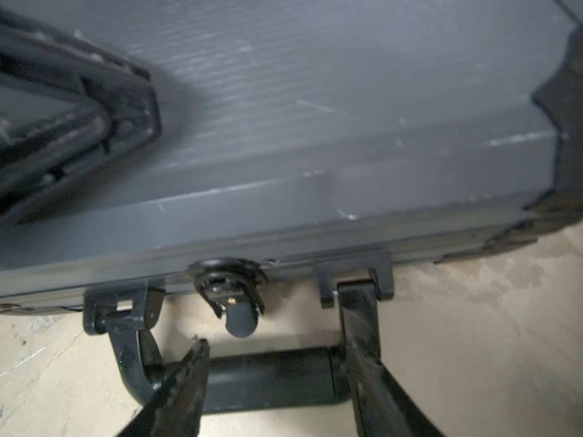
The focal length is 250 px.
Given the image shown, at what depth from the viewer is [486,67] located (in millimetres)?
80

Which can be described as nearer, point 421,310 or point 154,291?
point 154,291

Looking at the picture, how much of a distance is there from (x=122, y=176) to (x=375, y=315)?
117 mm

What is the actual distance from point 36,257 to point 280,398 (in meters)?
0.122

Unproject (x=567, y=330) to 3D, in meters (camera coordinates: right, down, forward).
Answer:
(0.151, 0.057, 0.144)

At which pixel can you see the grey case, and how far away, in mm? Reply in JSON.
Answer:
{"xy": [312, 94], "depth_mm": 83}

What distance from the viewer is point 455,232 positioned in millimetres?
99

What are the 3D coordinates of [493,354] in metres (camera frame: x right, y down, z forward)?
(0.113, 0.071, 0.144)

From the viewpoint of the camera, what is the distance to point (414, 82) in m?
0.080

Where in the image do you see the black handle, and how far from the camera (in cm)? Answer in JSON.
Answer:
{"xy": [266, 378], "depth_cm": 13.2}

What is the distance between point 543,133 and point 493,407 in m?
0.136

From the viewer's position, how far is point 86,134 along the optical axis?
0.204ft

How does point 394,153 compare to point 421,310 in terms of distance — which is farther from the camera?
point 421,310

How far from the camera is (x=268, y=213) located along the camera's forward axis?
7.4cm

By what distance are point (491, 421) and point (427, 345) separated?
0.041 meters

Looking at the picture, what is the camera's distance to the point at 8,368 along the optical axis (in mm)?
158

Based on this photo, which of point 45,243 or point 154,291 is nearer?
point 45,243

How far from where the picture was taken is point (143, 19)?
110 millimetres

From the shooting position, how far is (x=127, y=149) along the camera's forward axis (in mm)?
69

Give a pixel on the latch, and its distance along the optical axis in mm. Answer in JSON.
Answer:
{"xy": [232, 299], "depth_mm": 118}
